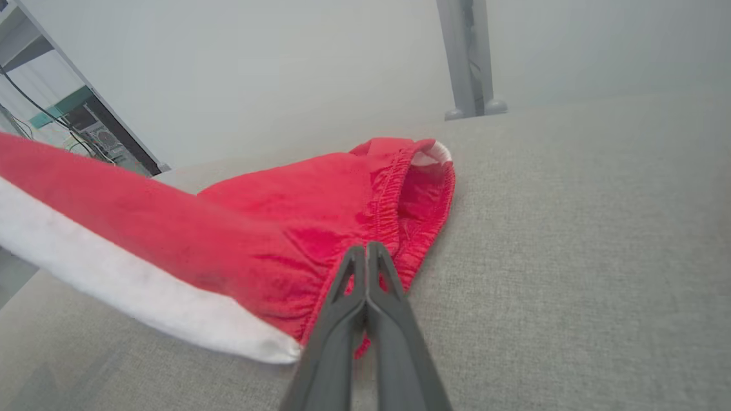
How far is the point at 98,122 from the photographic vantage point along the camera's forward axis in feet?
4.10

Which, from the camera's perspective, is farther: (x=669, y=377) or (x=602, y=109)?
(x=602, y=109)

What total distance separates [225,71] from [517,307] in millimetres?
762

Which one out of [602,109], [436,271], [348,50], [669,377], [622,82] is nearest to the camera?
[669,377]

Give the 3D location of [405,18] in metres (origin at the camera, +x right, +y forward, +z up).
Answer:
(0.067, 0.551, 0.313)

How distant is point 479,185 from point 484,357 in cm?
14.0

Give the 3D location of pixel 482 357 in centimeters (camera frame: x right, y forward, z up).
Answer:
(5.8, 15.2, -7.5)

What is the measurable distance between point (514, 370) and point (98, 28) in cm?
100.8

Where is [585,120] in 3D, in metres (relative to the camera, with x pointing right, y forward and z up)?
(0.189, 0.277, 0.073)

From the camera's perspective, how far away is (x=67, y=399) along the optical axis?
0.817ft

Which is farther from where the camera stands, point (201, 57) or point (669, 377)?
point (201, 57)

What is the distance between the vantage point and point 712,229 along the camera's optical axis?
16.0cm

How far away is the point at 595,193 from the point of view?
0.21 m

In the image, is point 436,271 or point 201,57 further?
point 201,57

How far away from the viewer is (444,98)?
611 mm

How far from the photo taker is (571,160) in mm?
241

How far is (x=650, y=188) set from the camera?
19.4 cm

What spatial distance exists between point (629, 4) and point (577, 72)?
0.10 metres

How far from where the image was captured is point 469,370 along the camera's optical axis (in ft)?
0.49

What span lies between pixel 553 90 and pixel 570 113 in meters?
0.30

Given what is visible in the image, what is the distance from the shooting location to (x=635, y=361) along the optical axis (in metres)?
0.13

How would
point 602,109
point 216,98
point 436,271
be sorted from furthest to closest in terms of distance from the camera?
point 216,98, point 602,109, point 436,271

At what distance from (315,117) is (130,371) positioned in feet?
1.94
